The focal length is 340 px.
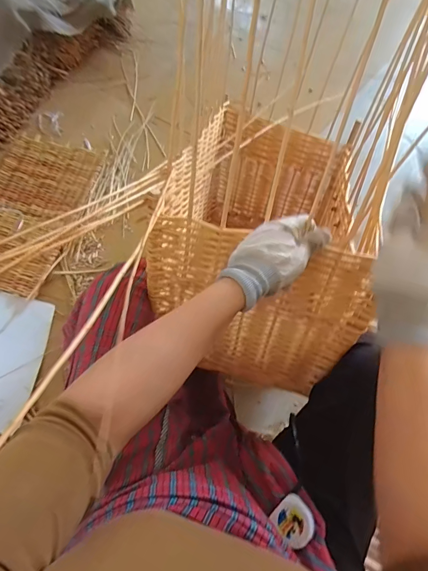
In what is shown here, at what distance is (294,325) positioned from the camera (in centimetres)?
56.8

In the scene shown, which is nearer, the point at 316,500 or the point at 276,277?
the point at 276,277

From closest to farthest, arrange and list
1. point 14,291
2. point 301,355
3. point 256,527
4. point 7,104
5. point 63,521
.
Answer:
point 63,521, point 256,527, point 301,355, point 14,291, point 7,104

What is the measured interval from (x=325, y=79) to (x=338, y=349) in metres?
0.607

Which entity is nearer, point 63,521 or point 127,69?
point 63,521

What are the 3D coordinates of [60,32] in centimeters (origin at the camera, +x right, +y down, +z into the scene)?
(-50.1, -82.8, 110.9)

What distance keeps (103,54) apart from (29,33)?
0.333 metres

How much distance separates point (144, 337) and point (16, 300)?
2.634ft

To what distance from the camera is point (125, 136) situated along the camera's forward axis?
1.177 metres

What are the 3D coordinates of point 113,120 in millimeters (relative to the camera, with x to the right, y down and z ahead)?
(-353, -581, 1194)

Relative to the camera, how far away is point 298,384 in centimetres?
62.7

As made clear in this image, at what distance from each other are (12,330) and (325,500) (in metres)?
0.895

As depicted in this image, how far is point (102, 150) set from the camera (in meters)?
1.138

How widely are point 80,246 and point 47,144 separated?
1.294 feet

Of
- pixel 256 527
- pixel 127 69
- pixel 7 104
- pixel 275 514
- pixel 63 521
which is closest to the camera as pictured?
pixel 63 521

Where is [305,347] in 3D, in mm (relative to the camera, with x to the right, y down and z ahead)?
(153, 104, 567)

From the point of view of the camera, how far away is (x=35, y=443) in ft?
0.919

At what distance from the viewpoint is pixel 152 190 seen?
1.529 ft

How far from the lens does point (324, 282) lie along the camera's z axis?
0.478 meters

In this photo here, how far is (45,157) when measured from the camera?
3.689ft

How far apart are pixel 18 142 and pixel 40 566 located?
1.251 meters

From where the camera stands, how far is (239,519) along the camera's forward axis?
0.403m

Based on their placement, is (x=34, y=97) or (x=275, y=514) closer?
(x=275, y=514)
